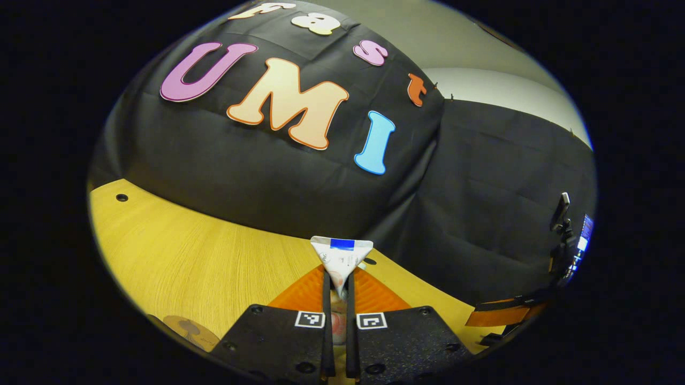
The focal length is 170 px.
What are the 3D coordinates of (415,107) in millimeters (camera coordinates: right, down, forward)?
(342, -482, 665)

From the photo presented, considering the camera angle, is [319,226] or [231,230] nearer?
[231,230]

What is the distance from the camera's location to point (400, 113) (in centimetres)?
62.8

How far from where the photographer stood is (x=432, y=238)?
26.44 inches

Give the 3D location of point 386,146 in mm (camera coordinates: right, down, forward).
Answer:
(166, -219, 625)

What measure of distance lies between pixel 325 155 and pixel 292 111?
192 mm

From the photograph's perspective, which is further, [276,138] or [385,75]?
[385,75]

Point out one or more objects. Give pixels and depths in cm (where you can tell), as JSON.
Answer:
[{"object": "white toothpaste tube", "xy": [343, 254], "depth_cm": 12.9}, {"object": "coaster", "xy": [189, 328]}]

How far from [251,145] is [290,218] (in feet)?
0.93

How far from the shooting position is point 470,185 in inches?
24.03

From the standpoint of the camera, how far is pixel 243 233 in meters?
0.42

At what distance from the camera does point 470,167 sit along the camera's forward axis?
609mm

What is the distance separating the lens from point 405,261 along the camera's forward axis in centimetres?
72.1

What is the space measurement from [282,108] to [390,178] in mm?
494

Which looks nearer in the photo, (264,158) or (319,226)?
(264,158)

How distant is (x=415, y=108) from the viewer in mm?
667

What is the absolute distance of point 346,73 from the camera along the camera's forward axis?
0.47 metres

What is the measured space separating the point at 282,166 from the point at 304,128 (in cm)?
14.7
